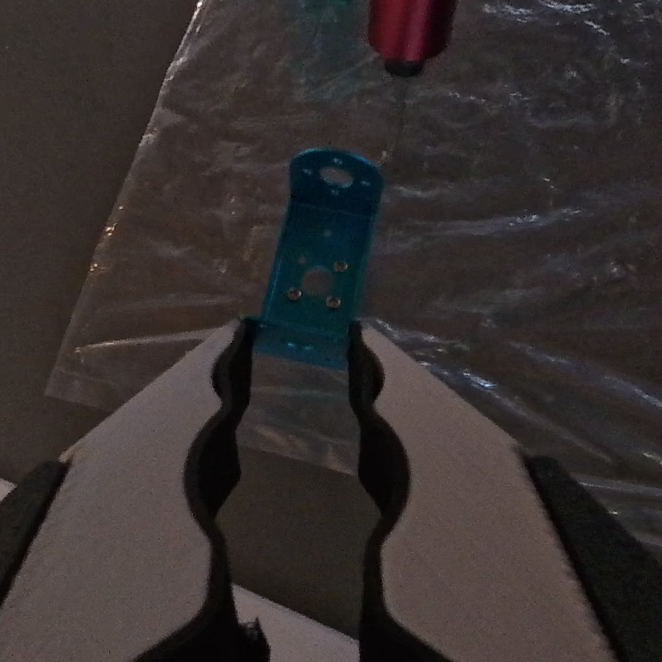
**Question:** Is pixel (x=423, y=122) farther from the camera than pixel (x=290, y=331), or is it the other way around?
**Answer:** pixel (x=423, y=122)

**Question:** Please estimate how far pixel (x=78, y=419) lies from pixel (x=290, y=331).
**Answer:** 0.075 m

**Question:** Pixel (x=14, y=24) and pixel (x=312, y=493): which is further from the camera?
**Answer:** pixel (x=14, y=24)

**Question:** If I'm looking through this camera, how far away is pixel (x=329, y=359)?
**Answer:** 0.154 m

